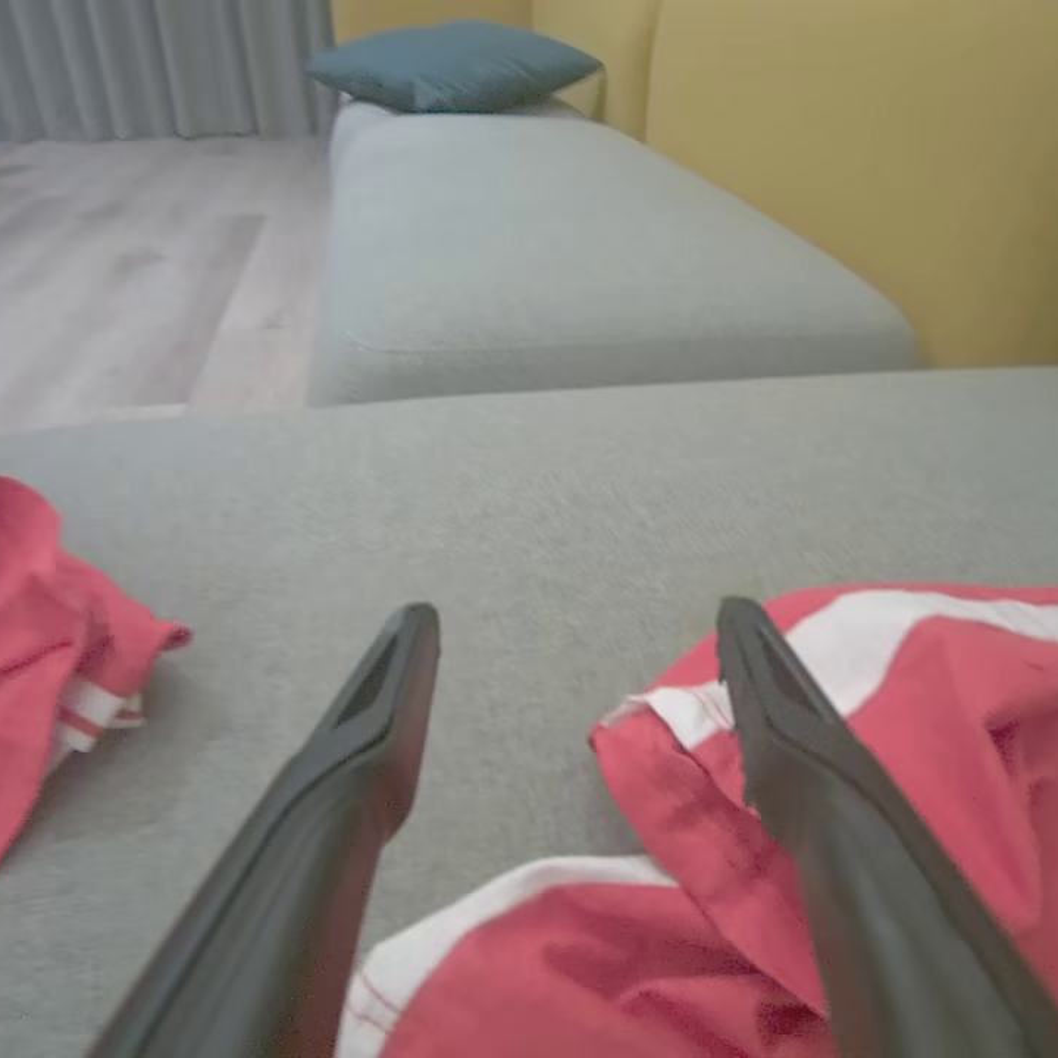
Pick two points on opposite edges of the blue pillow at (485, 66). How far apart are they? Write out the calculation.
Physical span ≈ 63.8 cm
Opposite edges: (309, 66), (600, 66)
Span in the image = 600 - 309 = 291 px
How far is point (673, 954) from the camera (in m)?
0.158
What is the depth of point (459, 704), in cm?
23.0
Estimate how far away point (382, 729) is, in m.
0.080
